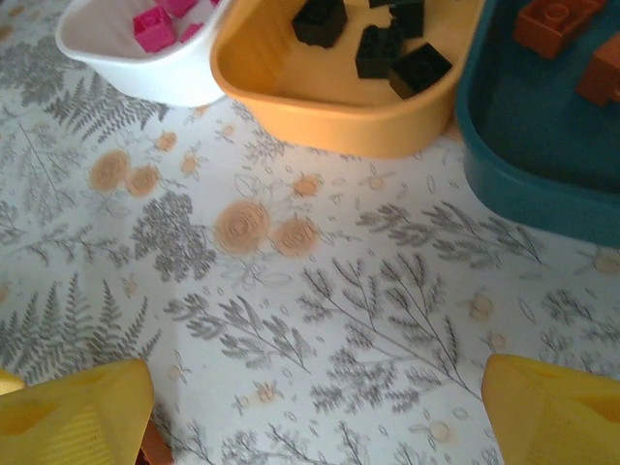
1. Between pixel (518, 360) and the trays at (329, 127), how far is it, in cm? Tell me briefly.
Straight line: 16.9 centimeters.
2. Which is more close to camera, pixel (67, 223) or the trays at (329, 127)? Tell me briefly.
The trays at (329, 127) is in front.
3. Pixel (537, 340) from pixel (313, 200), distance, in cm? Tell me briefly.
It's about 15.4 centimeters.
4. Which one is closer to the lens, pixel (355, 370) or pixel (313, 200), in this image? Tell me briefly.
Pixel (355, 370) is closest.
5. Range to pixel (313, 228), in cm? Tell me briefly.
25.2 centimeters, roughly.
6. How far away does pixel (537, 340) sit from the point where this was shot, in cm? Tell me briefly.
19.3 centimeters from the camera.
